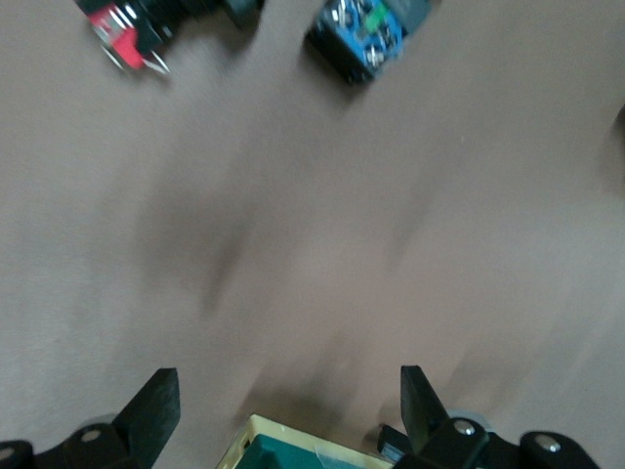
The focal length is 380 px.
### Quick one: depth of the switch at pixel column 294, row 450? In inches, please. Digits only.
8.1

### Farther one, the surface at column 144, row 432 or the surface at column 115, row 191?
surface at column 115, row 191

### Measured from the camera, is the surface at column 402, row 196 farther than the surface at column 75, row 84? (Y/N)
Y

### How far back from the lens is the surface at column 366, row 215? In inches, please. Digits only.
8.0

